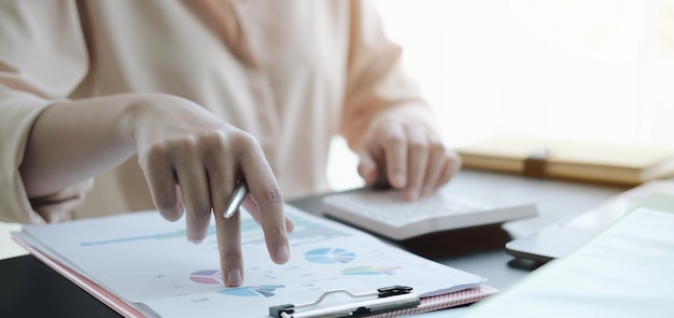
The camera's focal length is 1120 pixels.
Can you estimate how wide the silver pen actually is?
Approximately 0.9 cm.
